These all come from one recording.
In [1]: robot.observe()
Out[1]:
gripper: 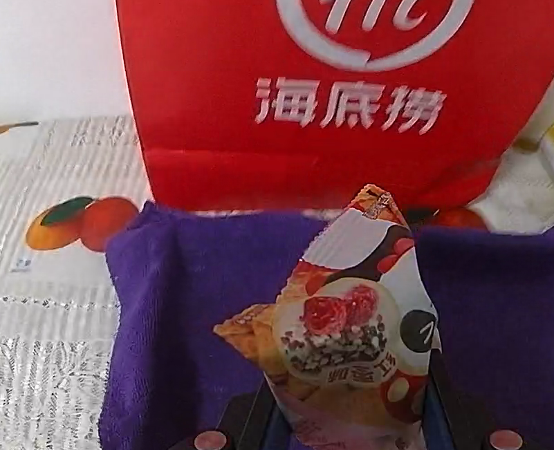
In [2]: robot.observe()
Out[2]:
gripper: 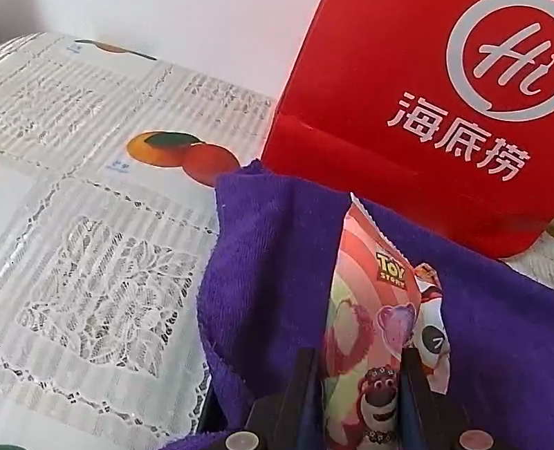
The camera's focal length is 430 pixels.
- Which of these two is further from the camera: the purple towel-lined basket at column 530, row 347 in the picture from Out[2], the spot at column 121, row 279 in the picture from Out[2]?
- That would be the purple towel-lined basket at column 530, row 347 in the picture from Out[2].
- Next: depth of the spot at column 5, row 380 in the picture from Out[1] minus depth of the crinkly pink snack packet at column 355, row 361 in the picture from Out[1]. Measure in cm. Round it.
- 10 centimeters more distance.
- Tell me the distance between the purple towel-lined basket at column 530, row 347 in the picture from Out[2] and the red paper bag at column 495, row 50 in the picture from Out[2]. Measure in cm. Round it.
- Close to 20 centimeters.
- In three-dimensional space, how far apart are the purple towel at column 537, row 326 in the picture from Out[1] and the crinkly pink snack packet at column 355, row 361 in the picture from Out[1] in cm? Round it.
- Estimated: 20 centimeters.
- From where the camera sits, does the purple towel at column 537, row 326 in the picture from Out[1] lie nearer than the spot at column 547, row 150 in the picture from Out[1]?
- Yes
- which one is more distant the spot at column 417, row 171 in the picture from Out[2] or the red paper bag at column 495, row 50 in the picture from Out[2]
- The farther one is the spot at column 417, row 171 in the picture from Out[2].
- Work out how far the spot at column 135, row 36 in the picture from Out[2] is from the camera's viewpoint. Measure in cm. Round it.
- Roughly 36 centimeters.
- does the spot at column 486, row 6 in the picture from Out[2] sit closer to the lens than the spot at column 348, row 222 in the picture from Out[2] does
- No
